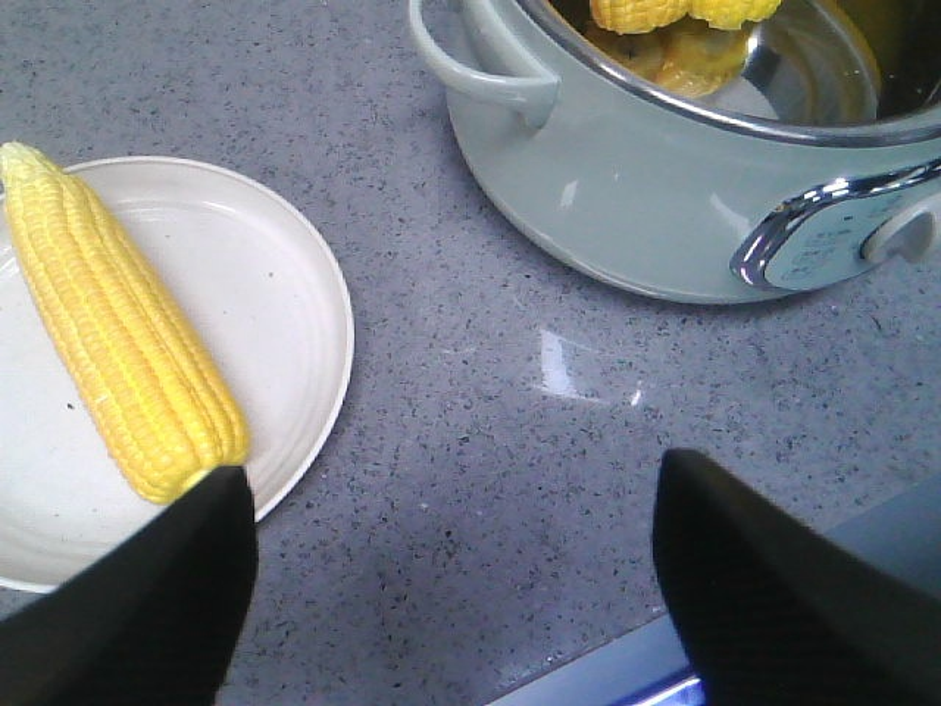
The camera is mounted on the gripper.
What's the z-distance of the white plate from the camera? Tell me briefly.
35.1 centimeters.
Distance the end effector must still advance to come level with the cob at (x=168, y=418)? Tell me briefly.
Still 14.1 centimeters.
How far left or right should I steer the arm to line up with the cob at (x=168, y=418)? Reply in plain English.
10.6 centimeters to the left to line up with the cob at (x=168, y=418).
